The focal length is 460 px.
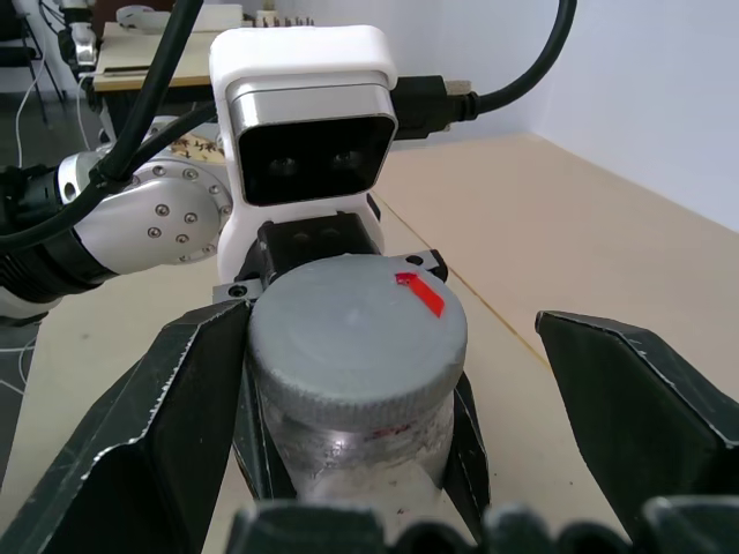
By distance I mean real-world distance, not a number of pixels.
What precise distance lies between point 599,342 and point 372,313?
0.044 meters

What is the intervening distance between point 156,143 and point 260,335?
8.1cm

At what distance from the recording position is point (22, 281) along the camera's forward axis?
8.29 inches

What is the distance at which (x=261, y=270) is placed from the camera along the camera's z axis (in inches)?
5.48

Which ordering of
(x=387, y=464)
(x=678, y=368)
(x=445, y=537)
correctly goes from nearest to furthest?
(x=445, y=537) < (x=678, y=368) < (x=387, y=464)

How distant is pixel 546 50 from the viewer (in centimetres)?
13.2

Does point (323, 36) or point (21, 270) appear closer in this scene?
point (323, 36)

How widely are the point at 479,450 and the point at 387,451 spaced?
3.4 cm

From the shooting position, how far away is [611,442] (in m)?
0.076

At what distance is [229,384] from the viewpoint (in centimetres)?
8.1

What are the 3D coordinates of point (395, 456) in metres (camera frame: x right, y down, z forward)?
(0.006, 0.036, 0.091)

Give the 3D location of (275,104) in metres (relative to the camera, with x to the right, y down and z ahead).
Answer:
(-0.020, -0.040, 0.104)

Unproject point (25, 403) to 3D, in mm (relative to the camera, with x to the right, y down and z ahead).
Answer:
(-245, 92, 326)

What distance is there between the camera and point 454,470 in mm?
111

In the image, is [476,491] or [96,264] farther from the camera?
[96,264]

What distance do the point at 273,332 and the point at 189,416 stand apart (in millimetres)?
30

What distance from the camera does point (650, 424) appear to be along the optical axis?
6.6 centimetres

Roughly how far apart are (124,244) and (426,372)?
17.5 centimetres

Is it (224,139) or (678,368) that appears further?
(224,139)

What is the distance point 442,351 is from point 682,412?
0.041 metres

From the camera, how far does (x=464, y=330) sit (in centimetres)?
9.7

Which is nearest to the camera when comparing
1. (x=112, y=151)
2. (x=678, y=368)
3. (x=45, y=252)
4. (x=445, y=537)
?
(x=445, y=537)

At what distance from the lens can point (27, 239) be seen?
0.567 feet
